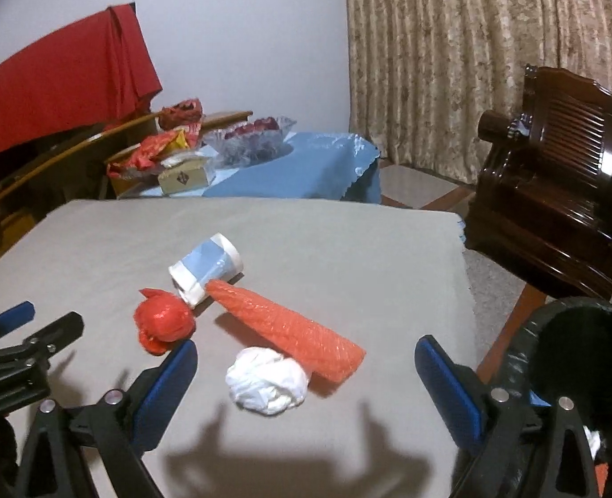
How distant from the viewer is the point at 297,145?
790mm

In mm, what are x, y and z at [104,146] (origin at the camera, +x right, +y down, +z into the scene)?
(-996, -519, 1016)

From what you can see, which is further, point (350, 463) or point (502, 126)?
point (502, 126)

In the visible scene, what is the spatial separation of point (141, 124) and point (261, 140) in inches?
37.66

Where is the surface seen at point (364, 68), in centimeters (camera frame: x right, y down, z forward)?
(50.2, -157.8, 197.1)

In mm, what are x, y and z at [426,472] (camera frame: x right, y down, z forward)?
(79, 144, 120)

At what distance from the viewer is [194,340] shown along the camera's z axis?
0.759 feet

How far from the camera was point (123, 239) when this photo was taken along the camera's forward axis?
0.419m

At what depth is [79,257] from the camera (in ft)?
1.278

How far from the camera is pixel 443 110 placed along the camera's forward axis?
5.343 feet

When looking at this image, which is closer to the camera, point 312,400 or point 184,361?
point 184,361

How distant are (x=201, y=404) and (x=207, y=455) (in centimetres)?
4.4

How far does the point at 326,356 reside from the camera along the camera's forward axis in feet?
0.533

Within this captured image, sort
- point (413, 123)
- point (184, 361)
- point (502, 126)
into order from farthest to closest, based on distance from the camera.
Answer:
point (413, 123) > point (502, 126) > point (184, 361)

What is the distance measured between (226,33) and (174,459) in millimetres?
2052

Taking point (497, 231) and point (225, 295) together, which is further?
point (497, 231)

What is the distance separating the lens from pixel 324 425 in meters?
0.161

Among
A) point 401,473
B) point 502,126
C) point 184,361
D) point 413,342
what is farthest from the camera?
point 502,126

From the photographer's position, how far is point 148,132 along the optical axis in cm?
123.0

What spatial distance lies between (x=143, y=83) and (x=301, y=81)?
4.229 ft

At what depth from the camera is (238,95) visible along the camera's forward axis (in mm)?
1641

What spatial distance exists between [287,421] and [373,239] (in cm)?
24.3

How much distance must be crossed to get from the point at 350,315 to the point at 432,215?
242 millimetres
